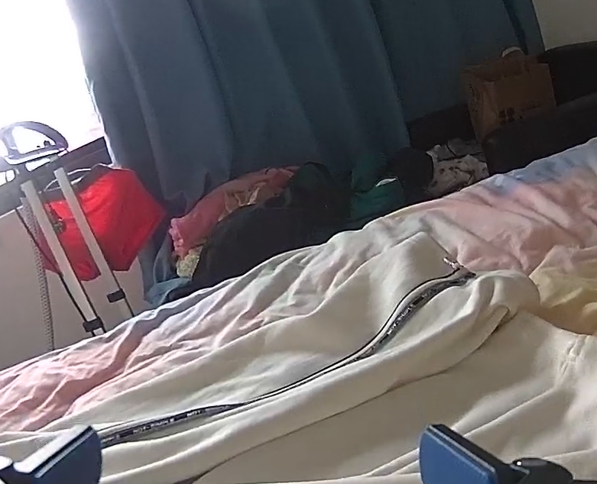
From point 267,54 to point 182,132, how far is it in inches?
14.29

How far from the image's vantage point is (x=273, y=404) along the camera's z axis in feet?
1.601

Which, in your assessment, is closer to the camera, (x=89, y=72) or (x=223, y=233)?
(x=223, y=233)

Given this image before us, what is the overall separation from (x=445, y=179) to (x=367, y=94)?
0.489 metres

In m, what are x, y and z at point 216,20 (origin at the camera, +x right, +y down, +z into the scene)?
(-0.245, -0.697, 1.676)

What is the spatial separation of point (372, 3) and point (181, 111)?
0.713 metres

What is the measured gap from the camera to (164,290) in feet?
5.159

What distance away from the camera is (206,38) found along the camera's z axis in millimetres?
1687

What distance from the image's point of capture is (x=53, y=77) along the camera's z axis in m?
1.774

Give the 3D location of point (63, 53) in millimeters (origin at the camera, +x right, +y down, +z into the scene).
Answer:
(-788, -662, 1758)

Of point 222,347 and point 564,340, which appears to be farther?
point 222,347

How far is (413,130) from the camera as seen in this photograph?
1.854 m

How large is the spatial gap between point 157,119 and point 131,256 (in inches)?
17.57

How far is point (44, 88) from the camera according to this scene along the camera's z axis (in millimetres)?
1779

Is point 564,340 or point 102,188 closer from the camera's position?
point 564,340

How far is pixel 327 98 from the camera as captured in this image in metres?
1.791

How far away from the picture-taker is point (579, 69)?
5.279 ft

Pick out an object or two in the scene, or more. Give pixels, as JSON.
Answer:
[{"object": "cream zip-up jacket", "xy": [329, 359]}]
